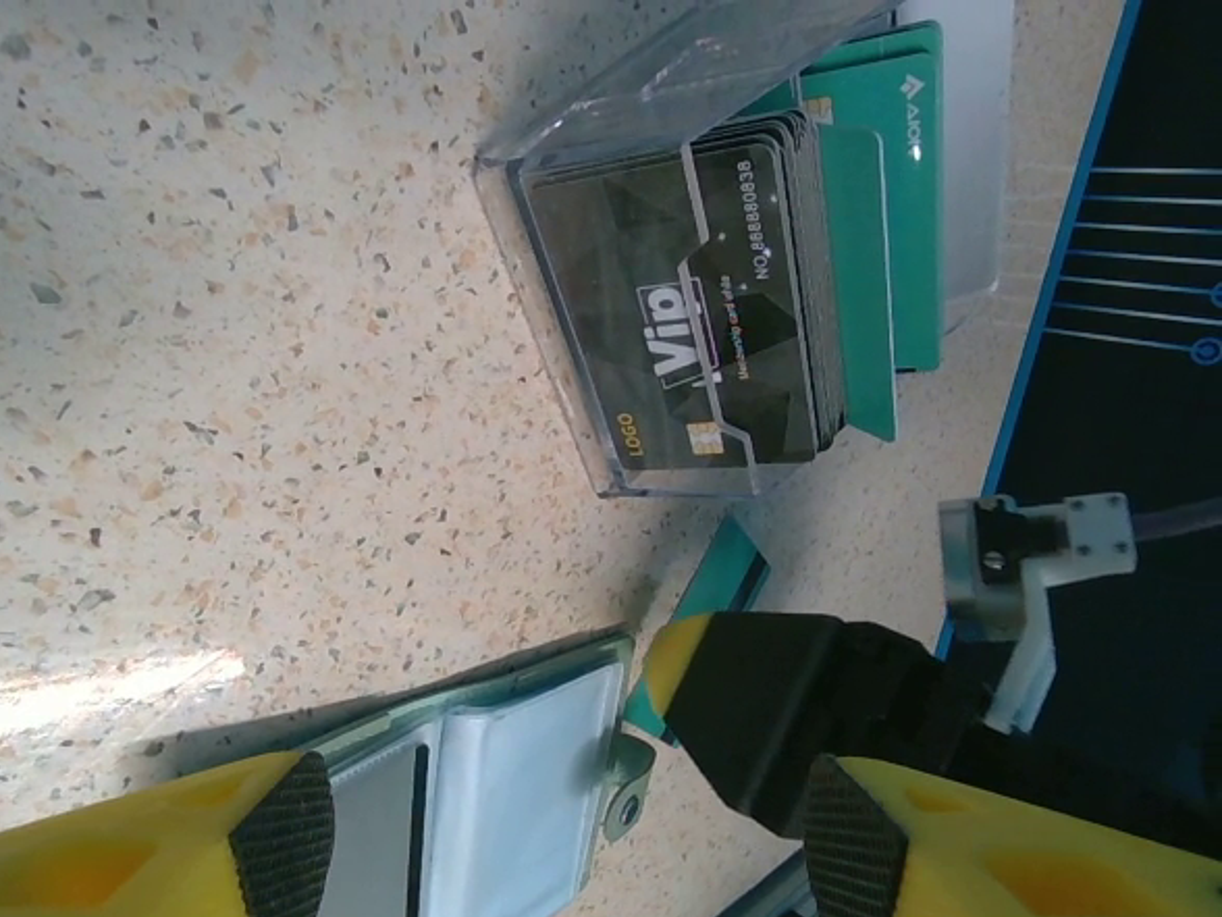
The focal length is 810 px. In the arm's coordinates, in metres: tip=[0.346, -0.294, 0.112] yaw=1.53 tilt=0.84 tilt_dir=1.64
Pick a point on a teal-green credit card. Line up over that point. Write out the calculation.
Teal-green credit card: pixel (892, 94)
Spot straight below the gripper: (186, 543)
Offset right in the image ≈ 0.151 m
Offset up in the image ≈ 0.081 m
Image right, in the arm's axes = (cos(yaw), sin(yaw)) = (cos(1.53), sin(1.53)) = (0.041, 0.999)
Image up, in the arm's axes = (-sin(yaw), cos(yaw)) = (-0.999, 0.041)
Move = offset right * image right + offset up * image up = 0.151 * (0.041, 0.999) + 0.081 * (-0.999, 0.041) = (-0.075, 0.154) m
New position = tip + move = (0.346, -0.294) + (-0.075, 0.154) = (0.271, -0.140) m
Distance to move = sqrt((-0.075)^2 + 0.154^2) = 0.171 m
Lined up before the move (within 0.02 m)? 0.171 >= 0.02, so no
